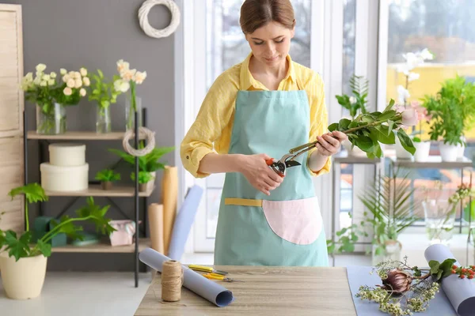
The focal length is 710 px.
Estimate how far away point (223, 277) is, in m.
2.02
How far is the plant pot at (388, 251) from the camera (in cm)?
458.6
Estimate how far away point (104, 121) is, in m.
4.46
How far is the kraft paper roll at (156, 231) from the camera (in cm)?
437.9
